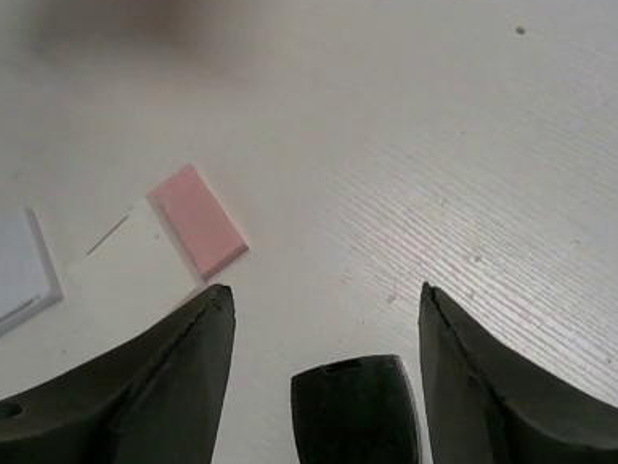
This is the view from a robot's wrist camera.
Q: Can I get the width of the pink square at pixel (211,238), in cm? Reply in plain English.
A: Roughly 3.4 centimeters.
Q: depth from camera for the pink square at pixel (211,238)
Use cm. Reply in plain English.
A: About 40.5 centimeters from the camera.
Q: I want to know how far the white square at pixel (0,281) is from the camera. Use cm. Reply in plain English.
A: The depth is 42.7 centimeters.
